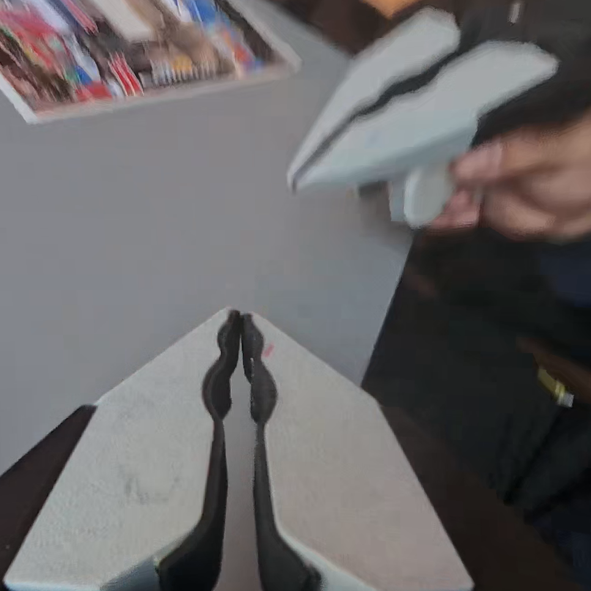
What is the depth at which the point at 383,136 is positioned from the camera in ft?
0.61

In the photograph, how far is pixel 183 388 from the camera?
0.316ft

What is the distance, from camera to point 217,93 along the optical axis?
11.95 inches

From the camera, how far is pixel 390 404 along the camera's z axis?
27.5 cm

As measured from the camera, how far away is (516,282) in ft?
1.24

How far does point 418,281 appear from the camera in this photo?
1.054 feet

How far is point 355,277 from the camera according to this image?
0.856ft

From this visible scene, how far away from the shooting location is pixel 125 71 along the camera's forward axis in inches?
10.92
